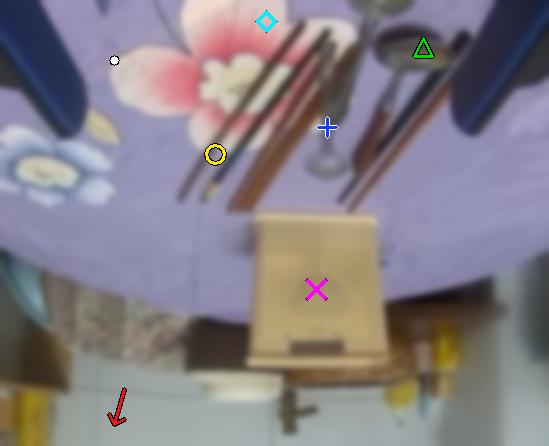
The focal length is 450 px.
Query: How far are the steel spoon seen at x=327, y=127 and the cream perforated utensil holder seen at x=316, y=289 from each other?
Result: 0.177 m
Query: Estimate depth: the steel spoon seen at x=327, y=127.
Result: It's about 0.334 m away.
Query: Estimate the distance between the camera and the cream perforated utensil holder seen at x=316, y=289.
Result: Maybe 0.444 m.
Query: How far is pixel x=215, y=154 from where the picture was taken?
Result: Somewhere near 0.373 m.
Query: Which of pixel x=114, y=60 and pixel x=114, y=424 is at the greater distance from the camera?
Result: It would be pixel x=114, y=424.
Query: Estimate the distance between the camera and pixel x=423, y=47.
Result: It's 0.236 m away.
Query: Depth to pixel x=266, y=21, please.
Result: 0.241 m.
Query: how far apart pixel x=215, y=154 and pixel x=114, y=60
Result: 0.130 m
